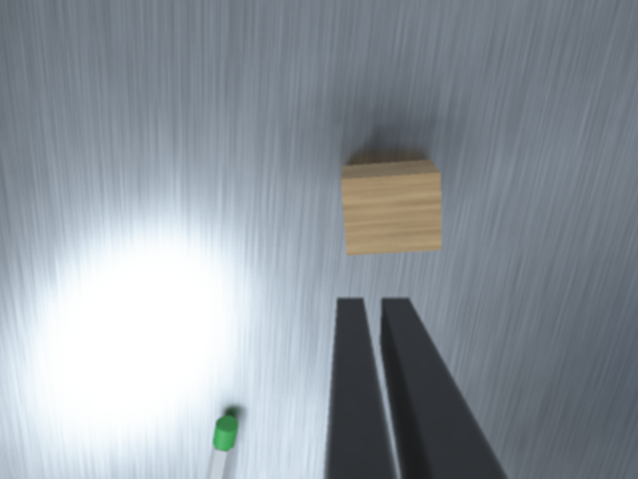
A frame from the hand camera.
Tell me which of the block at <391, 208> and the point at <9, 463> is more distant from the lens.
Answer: The point at <9, 463>
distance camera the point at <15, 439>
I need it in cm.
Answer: 25.1 centimeters
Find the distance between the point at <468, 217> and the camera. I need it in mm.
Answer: 196 millimeters
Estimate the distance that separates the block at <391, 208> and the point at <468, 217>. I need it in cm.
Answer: 4.2 centimeters
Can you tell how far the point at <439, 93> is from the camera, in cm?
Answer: 18.1 centimeters
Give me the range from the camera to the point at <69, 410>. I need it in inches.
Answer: 9.5 inches
